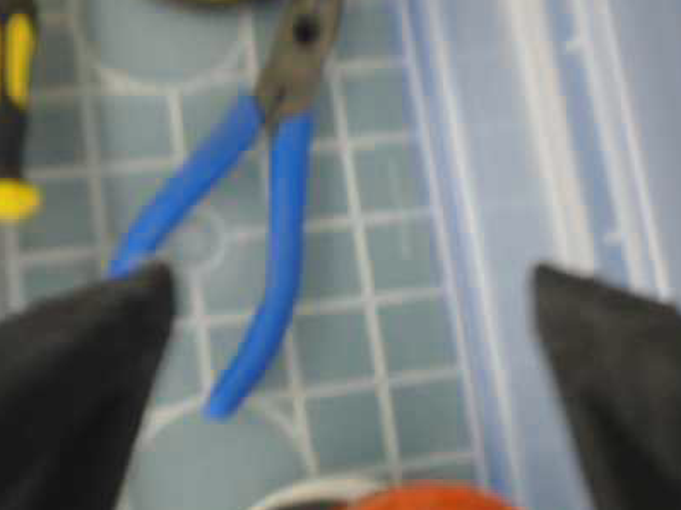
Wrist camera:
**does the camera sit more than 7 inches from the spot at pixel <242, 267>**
Yes

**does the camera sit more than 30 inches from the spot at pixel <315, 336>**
No

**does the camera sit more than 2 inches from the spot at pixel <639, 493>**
Yes

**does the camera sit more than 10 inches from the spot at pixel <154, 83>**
Yes

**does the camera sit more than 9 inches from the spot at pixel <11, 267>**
Yes

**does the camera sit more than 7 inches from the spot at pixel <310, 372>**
Yes

